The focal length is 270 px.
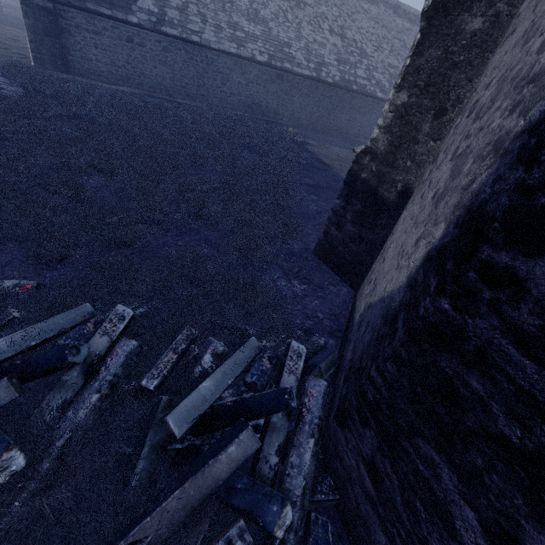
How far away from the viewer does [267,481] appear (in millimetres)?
2326

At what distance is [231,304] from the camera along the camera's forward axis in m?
3.69

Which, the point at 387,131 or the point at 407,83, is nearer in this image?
the point at 407,83

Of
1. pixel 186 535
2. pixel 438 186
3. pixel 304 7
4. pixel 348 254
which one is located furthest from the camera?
pixel 304 7

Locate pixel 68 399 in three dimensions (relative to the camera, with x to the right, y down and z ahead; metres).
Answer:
(-1.79, 1.12, 2.39)

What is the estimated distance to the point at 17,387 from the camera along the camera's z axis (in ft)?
7.13

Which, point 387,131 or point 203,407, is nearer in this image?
point 203,407

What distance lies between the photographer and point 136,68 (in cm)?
1488

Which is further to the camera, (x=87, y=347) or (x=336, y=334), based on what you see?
(x=336, y=334)

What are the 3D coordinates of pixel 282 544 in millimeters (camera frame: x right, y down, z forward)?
(73, 2038, 2041)

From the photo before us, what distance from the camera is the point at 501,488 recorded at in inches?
49.9

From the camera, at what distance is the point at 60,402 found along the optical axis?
7.76 feet

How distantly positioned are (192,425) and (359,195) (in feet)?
13.8

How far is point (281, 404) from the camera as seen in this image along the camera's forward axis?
245 centimetres

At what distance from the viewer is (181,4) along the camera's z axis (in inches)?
578

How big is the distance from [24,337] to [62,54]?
17912 mm

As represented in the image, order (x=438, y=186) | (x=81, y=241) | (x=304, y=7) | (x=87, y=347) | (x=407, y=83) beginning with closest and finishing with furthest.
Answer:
1. (x=87, y=347)
2. (x=438, y=186)
3. (x=407, y=83)
4. (x=81, y=241)
5. (x=304, y=7)

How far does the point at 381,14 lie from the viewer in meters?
21.1

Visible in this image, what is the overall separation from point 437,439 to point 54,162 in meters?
7.85

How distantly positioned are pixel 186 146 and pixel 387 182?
6.71 meters

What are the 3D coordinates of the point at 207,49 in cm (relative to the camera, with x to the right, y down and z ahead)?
(-365, -1246, 1525)

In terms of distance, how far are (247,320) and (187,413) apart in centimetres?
148

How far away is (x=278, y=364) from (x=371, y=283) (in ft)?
5.82
